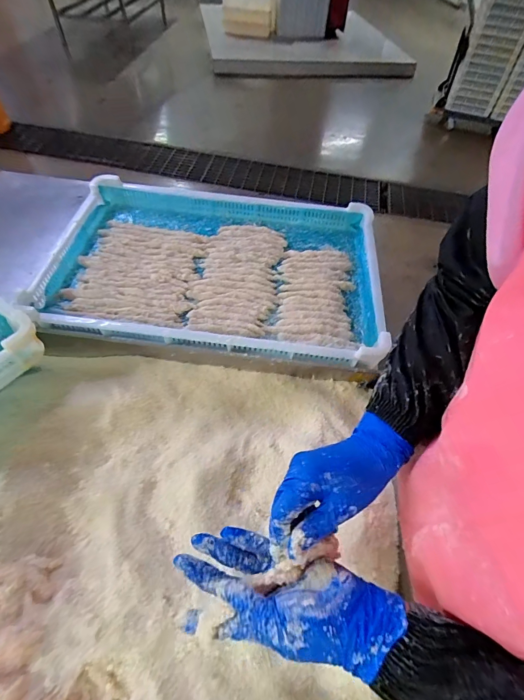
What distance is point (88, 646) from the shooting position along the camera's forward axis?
1.169 ft

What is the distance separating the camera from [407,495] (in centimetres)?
35.1

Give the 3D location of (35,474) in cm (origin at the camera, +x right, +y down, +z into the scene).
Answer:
(-30.3, 16.7, 46.8)

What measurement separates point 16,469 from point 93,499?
0.345ft

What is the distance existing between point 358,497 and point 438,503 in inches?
2.64

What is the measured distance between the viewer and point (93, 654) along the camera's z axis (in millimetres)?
351

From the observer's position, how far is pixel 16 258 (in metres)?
0.778

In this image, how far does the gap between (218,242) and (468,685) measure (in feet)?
2.248

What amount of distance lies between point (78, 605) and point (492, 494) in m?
0.432

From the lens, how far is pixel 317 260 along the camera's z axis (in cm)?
68.4

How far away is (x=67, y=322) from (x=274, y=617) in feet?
1.585

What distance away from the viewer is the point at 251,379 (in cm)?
57.2

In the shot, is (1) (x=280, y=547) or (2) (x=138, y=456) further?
(2) (x=138, y=456)

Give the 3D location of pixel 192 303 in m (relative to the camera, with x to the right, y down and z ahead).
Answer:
(-0.121, -0.080, 0.607)

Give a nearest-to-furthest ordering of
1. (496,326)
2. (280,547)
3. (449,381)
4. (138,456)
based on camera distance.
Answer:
(496,326) < (280,547) < (449,381) < (138,456)

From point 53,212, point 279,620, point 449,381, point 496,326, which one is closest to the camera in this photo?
point 496,326

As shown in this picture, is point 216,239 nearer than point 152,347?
No

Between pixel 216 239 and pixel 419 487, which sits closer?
pixel 419 487

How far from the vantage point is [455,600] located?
0.267 m

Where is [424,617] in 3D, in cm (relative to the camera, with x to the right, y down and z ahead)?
(12.8, 21.0, 27.5)

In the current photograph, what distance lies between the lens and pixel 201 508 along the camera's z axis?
1.531ft

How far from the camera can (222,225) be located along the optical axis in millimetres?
753

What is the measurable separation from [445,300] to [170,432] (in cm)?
41.9
